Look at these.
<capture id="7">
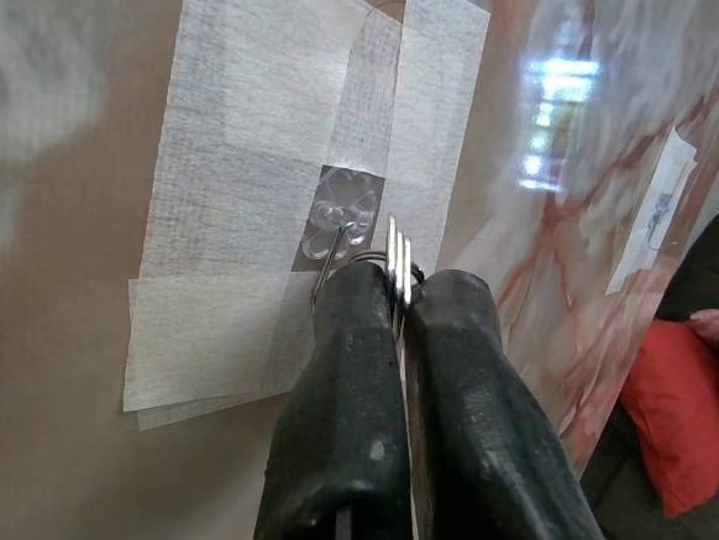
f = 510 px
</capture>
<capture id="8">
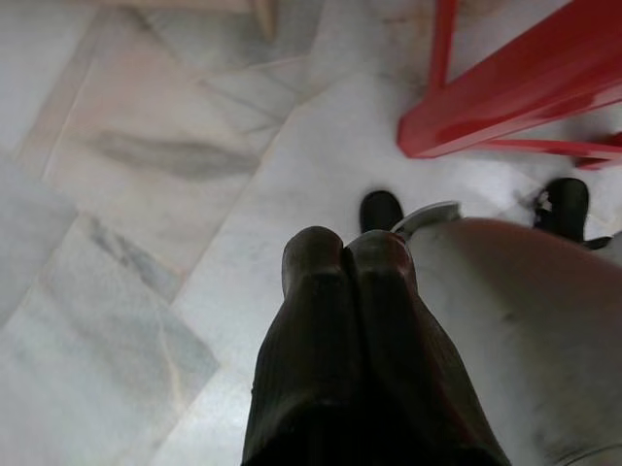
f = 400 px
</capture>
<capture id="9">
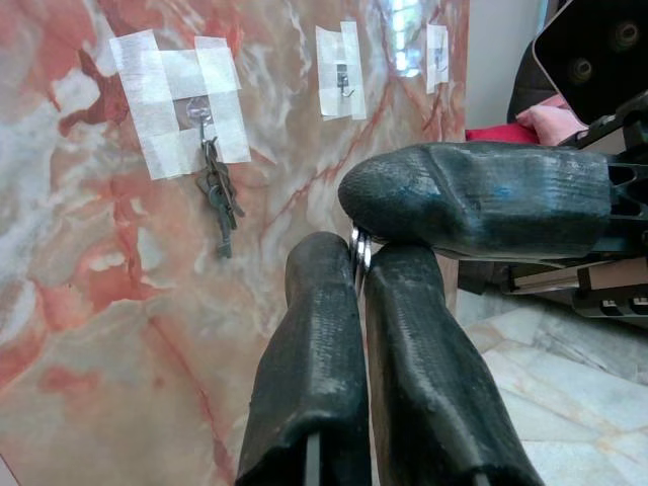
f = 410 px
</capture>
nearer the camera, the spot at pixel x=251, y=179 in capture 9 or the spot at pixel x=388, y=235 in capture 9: The spot at pixel x=388, y=235 in capture 9.
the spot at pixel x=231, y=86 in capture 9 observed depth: 353 millimeters.
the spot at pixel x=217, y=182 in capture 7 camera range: 102 millimeters.
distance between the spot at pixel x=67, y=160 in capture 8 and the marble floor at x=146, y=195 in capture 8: 135 millimeters.
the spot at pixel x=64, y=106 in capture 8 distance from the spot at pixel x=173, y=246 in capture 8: 271 millimeters.
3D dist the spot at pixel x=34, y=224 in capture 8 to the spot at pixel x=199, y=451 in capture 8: 472 millimeters.
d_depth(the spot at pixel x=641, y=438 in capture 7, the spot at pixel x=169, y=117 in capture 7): 830 millimeters.
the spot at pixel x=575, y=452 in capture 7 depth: 470 millimeters.
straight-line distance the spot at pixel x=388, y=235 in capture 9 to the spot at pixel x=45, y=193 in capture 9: 248 millimeters.
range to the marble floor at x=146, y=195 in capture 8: 631 millimeters.
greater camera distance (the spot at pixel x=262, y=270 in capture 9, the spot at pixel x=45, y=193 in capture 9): The spot at pixel x=262, y=270 in capture 9.
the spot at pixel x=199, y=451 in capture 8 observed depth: 686 millimeters.
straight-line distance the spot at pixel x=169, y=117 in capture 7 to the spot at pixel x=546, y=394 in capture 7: 311 millimeters.
